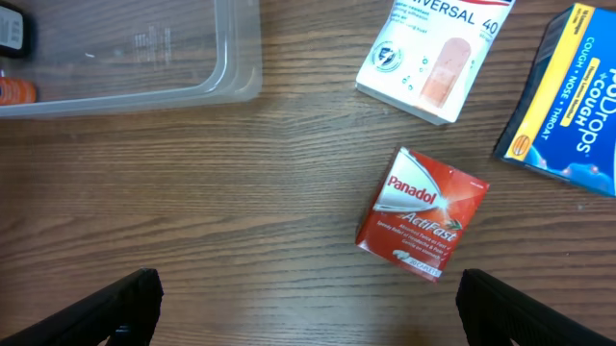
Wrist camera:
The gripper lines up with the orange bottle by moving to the left.
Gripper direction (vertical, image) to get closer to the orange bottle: up.
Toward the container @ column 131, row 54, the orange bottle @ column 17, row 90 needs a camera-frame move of 11.8 cm right, 3.5 cm up and 0.5 cm back.
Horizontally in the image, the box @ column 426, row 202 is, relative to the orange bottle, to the right.
